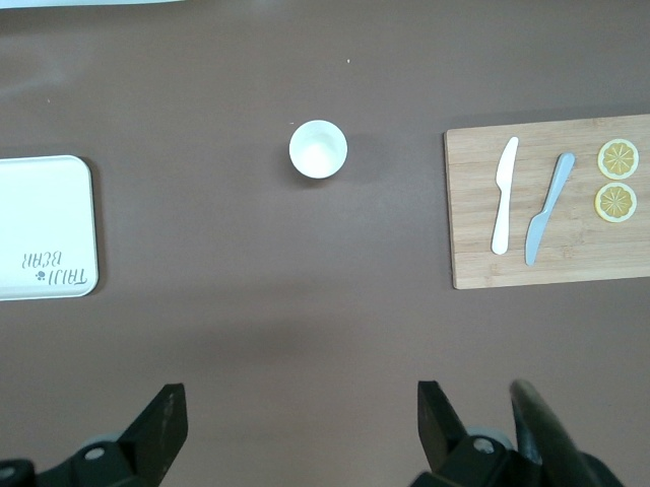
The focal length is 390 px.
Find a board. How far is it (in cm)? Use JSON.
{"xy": [474, 218], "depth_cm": 58.8}
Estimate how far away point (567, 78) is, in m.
0.59
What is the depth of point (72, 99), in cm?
61.0
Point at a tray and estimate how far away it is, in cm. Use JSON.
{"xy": [46, 228], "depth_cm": 61.5}
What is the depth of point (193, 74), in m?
0.60
